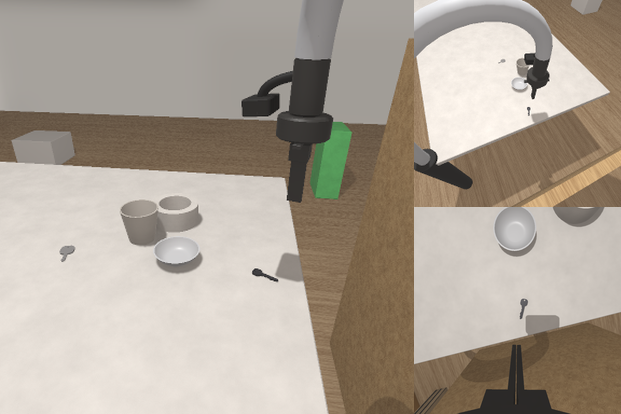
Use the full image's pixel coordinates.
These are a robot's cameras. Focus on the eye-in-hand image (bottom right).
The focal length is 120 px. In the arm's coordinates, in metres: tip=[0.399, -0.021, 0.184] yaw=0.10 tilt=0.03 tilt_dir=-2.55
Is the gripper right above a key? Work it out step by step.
Key: pixel (523, 306)
Going straight down, the gripper lands at: (518, 322)
Offset right in the picture ≈ 0.010 m
Offset up in the picture ≈ 0.040 m
Picture right, in the arm's axes = (cos(yaw), sin(yaw)) = (cos(0.10), sin(0.10)) = (0.995, 0.100)
Picture up, in the arm's axes = (-sin(yaw), cos(yaw)) = (-0.100, 0.995)
Move = offset right · picture right + offset up · picture up = 0.010 · (0.995, 0.100) + 0.040 · (-0.100, 0.995) = (0.006, 0.041) m
New position = tip + move = (0.399, -0.021) + (0.006, 0.041) = (0.405, 0.020) m
Distance to move = √(0.006² + 0.041²) = 0.041 m
Lined up (within 0.02 m)? 0.041 ≥ 0.02, so no
